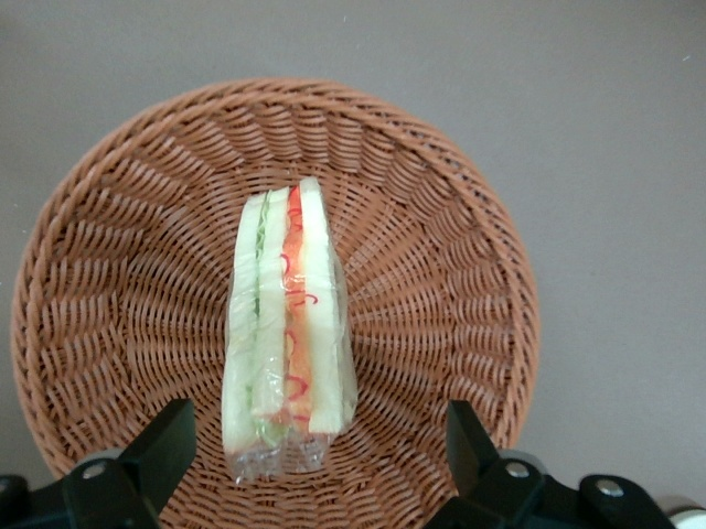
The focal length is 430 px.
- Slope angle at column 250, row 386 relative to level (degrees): 27
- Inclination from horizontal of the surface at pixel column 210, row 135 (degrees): 62
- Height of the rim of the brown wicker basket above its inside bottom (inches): 1.9
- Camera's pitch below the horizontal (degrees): 85
